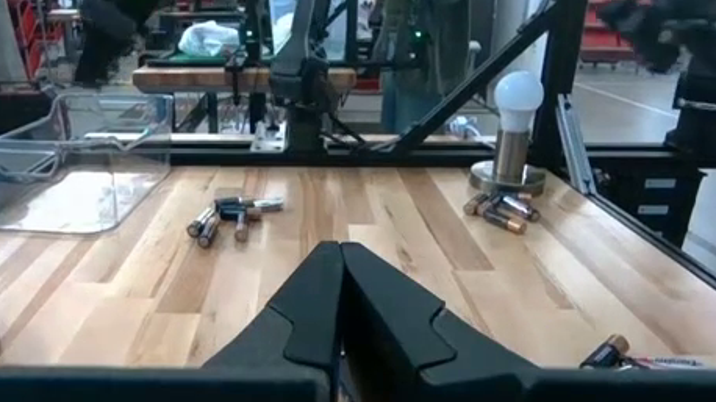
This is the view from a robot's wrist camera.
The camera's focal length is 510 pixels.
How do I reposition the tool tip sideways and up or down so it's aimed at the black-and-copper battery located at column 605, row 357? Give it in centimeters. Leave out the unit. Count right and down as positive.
(+20.3, +18.0)
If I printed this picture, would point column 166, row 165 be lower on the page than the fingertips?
no
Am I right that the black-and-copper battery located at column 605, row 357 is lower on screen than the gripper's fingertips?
yes
